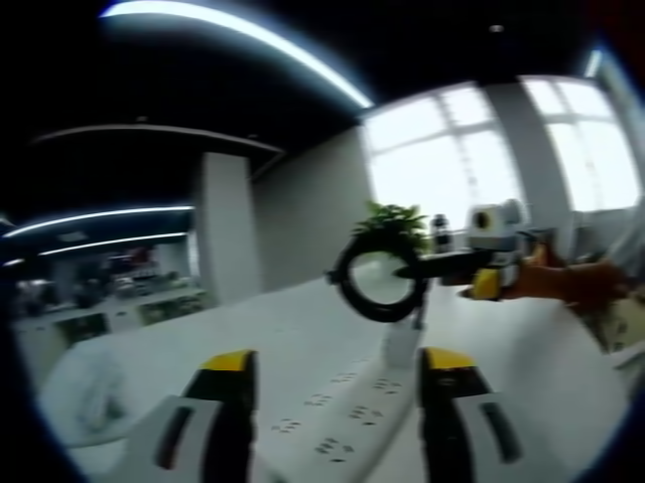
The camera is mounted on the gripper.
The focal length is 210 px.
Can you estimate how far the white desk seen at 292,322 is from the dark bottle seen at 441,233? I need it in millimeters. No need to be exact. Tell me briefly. Roughly 692 millimetres in a straight line.
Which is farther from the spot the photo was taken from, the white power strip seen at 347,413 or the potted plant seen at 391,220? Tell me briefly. The potted plant lies farther out.
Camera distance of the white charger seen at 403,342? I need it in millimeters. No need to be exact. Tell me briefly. About 203 millimetres from the camera.
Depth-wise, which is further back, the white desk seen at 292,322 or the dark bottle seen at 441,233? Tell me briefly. The dark bottle is farther.
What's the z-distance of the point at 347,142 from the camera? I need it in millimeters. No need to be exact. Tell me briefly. Roughly 2570 millimetres.
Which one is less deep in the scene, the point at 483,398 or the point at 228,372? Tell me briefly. The point at 483,398 is closer to the camera.
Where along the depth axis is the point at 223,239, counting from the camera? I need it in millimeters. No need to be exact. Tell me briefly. I'd say 2785 millimetres.
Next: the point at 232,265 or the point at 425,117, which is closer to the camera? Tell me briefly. Looks like the point at 425,117.
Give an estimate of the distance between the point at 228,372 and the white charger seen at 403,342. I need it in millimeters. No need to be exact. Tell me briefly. About 179 millimetres.
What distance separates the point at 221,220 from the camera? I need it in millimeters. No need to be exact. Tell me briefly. Depth: 2777 millimetres.
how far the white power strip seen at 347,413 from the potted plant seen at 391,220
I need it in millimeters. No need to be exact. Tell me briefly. Close to 888 millimetres.
